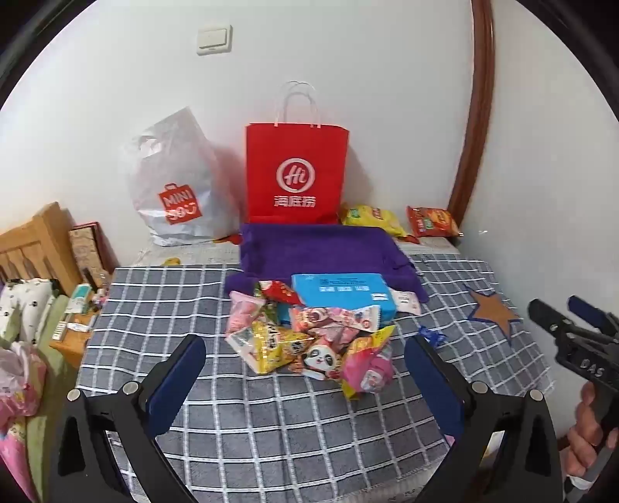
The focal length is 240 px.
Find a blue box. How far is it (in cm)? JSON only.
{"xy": [364, 289], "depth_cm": 36.7}
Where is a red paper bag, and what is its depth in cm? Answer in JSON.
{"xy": [295, 163], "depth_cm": 50.1}
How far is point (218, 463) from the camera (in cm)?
19.4
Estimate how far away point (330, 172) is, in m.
0.521
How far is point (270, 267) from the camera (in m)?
0.482
